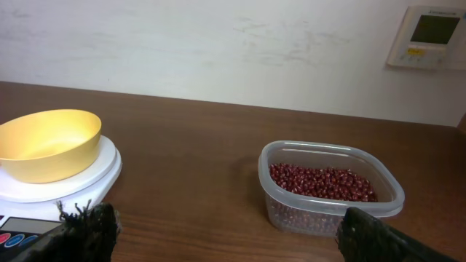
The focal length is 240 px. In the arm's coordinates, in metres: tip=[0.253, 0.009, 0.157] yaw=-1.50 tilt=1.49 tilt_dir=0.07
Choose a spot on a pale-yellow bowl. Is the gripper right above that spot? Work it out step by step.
Pale-yellow bowl: pixel (49, 138)
Going straight down, the gripper lands: below the image
Gap right in the image ≈ -0.255 m
Gap up in the image ≈ 0.219 m
Image right, in the arm's axes = (cos(yaw), sin(yaw)) = (cos(-1.50), sin(-1.50)) = (0.071, -0.997)
Image up, in the arm's axes = (-sin(yaw), cos(yaw)) = (0.997, 0.071)
Move = gap right · image right + gap up · image up = -0.255 · (0.071, -0.997) + 0.219 · (0.997, 0.071) = (0.200, 0.270) m
New position = tip + move = (0.253, 0.009) + (0.200, 0.270) = (0.453, 0.279) m
Distance to move = √(0.200² + 0.270²) = 0.336 m
Lined up (within 0.02 m)? 0.336 ≥ 0.02, so no
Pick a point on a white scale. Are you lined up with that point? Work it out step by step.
White scale: pixel (28, 199)
Going straight down, the gripper lands: below the image
Gap right in the image ≈ -0.221 m
Gap up in the image ≈ 0.124 m
Image right, in the arm's axes = (cos(yaw), sin(yaw)) = (cos(-1.50), sin(-1.50)) = (0.071, -0.997)
Image up, in the arm's axes = (-sin(yaw), cos(yaw)) = (0.997, 0.071)
Move = gap right · image right + gap up · image up = -0.221 · (0.071, -0.997) + 0.124 · (0.997, 0.071) = (0.108, 0.229) m
New position = tip + move = (0.253, 0.009) + (0.108, 0.229) = (0.361, 0.238) m
Distance to move = √(0.108² + 0.229²) = 0.253 m
Lined up (within 0.02 m)? 0.253 ≥ 0.02, so no
